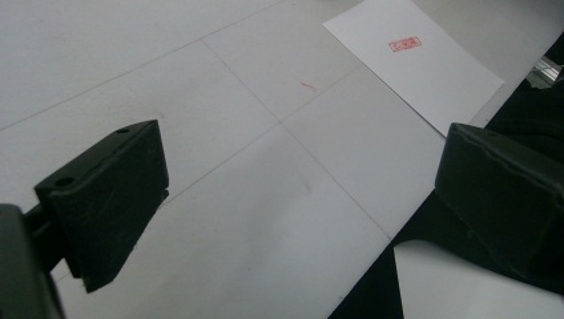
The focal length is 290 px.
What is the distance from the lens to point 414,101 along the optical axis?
239mm

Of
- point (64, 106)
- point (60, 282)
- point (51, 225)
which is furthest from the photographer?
point (64, 106)

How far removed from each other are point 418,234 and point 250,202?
131 millimetres

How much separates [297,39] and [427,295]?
0.220m

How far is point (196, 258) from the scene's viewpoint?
0.157 metres

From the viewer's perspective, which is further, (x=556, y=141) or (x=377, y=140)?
(x=556, y=141)

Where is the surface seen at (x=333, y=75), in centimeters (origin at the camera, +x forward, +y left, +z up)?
(23.4, -4.1, 6.9)

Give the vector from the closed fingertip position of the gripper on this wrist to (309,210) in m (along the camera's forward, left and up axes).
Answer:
(0.075, -0.012, -0.037)

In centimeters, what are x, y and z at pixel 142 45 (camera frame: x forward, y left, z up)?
(20.7, 10.1, 8.2)

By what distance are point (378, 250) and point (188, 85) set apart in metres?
0.168

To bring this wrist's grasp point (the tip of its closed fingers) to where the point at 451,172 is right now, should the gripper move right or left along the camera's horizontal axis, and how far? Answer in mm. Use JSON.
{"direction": "right", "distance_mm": 46}

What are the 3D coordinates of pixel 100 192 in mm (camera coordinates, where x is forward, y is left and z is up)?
(62, 39, -7)

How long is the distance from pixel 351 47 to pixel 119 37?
18.4cm

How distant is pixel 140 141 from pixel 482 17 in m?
0.378

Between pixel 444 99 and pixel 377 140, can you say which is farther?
pixel 444 99

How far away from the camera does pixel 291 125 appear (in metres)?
0.206

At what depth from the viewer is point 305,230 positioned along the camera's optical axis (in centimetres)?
17.7

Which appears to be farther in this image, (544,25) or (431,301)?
(544,25)

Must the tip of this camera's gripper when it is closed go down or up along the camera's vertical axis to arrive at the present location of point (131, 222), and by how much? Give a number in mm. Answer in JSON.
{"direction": "down", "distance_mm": 21}

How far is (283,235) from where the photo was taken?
0.172 metres

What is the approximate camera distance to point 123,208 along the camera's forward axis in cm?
7.0

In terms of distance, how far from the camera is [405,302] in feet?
0.652

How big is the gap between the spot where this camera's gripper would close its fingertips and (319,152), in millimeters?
96

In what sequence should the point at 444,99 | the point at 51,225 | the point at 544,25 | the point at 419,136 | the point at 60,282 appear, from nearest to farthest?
the point at 51,225 < the point at 60,282 < the point at 419,136 < the point at 444,99 < the point at 544,25

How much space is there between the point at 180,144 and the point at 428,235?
0.190m

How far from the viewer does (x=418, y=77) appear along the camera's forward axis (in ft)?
0.828

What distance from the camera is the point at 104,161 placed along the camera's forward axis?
0.213ft
